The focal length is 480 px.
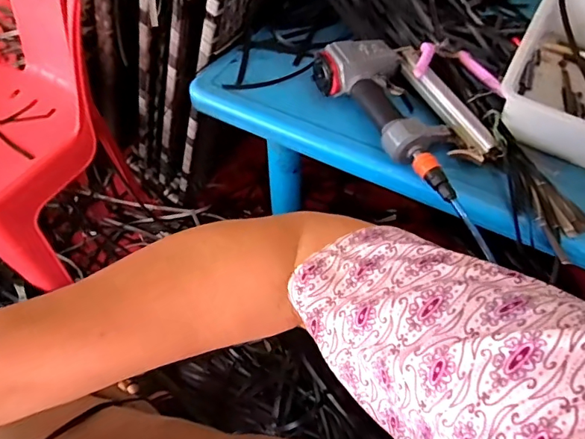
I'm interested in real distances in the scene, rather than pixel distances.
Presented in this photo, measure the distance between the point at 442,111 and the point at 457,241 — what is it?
0.568 m

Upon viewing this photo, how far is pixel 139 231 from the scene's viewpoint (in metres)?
1.129

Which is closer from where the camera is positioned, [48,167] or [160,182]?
[48,167]

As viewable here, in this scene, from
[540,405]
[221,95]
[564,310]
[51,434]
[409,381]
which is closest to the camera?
[540,405]

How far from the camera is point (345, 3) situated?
69.1cm

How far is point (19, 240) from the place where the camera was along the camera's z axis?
2.831 feet

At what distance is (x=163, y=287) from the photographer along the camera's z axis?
0.269 m

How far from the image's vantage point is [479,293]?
211 mm

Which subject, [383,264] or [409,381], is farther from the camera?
[383,264]

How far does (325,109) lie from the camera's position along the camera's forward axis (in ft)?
2.171

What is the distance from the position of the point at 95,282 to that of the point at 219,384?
71.7cm

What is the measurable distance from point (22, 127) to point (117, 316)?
822mm

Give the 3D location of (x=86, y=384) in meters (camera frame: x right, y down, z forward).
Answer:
(-0.113, 0.090, 0.262)

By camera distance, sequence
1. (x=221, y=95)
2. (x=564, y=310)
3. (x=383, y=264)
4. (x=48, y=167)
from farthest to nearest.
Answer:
1. (x=48, y=167)
2. (x=221, y=95)
3. (x=383, y=264)
4. (x=564, y=310)

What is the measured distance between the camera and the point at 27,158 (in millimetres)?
852

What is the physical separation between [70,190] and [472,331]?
3.893ft

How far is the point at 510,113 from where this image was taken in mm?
600

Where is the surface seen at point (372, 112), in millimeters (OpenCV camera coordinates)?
(104, -139, 620)

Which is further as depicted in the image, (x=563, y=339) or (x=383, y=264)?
(x=383, y=264)

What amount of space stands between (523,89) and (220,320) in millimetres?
590

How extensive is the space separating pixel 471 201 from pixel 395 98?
0.188 m

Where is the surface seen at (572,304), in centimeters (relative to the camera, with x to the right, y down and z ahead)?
(11.2, 3.4, 19.2)

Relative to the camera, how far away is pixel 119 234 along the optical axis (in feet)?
3.705
